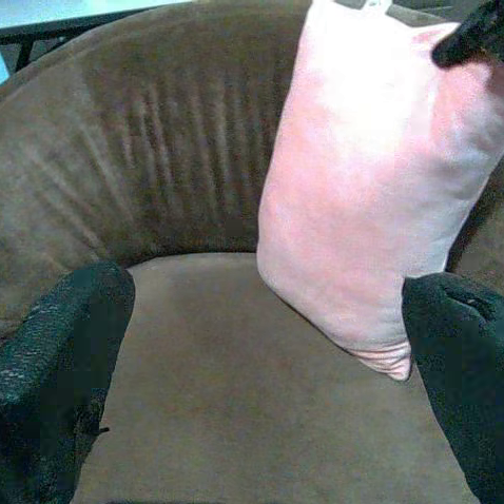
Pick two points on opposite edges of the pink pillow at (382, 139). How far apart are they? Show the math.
True size ≈ 34.6 cm
Opposite edges: (305, 315), (432, 26)
Size in pixels = √((432 − 305)² + (315 − 26)²) = 316 px
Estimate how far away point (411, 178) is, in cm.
39.8
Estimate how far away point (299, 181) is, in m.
0.496
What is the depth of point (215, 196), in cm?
67.9
